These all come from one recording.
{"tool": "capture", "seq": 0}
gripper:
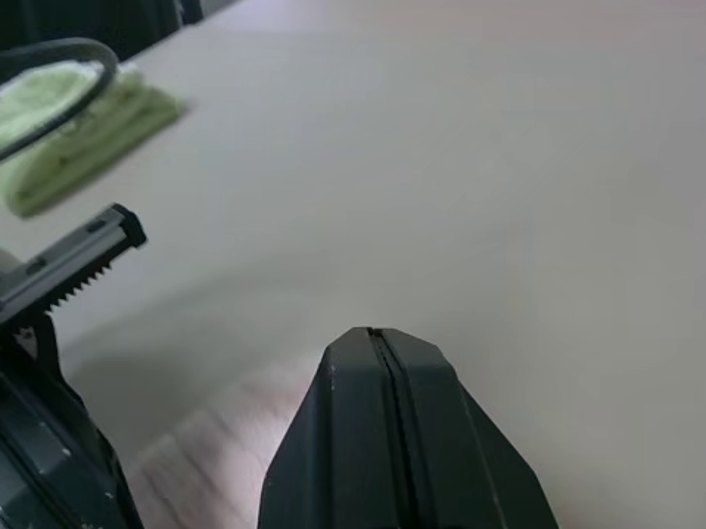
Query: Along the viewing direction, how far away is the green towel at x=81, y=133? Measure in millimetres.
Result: Around 452 millimetres.
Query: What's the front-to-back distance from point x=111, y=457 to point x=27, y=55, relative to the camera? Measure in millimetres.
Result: Around 35 millimetres deeper.
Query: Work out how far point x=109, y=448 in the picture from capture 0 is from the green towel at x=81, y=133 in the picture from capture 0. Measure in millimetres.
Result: About 394 millimetres, straight-line.
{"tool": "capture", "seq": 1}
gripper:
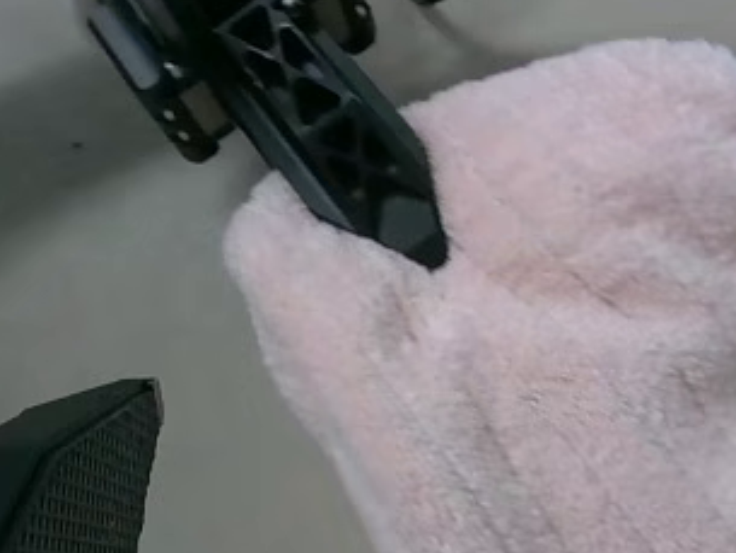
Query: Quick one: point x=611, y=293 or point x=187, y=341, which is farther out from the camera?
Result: I'd go with point x=187, y=341.
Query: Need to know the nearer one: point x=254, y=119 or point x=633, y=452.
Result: Point x=633, y=452 is closer to the camera.
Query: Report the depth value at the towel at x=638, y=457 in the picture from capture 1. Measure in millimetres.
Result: Somewhere near 177 millimetres.
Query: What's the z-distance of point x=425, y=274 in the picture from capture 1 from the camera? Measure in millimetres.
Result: Roughly 204 millimetres.
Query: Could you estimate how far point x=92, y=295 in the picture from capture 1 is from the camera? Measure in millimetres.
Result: Close to 266 millimetres.
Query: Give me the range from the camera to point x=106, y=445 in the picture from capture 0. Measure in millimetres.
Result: It's 124 millimetres away.
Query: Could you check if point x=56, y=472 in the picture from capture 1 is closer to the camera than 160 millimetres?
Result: Yep.
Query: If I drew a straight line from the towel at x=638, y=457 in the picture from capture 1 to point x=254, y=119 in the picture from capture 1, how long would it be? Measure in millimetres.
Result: Just about 113 millimetres.
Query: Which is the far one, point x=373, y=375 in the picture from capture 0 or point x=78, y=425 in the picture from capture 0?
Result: Point x=78, y=425 in the picture from capture 0 is the farther one.
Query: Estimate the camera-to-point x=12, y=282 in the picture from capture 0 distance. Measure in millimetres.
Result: It's about 153 millimetres away.
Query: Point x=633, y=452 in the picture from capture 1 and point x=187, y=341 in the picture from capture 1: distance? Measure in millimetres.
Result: It comes to 122 millimetres.
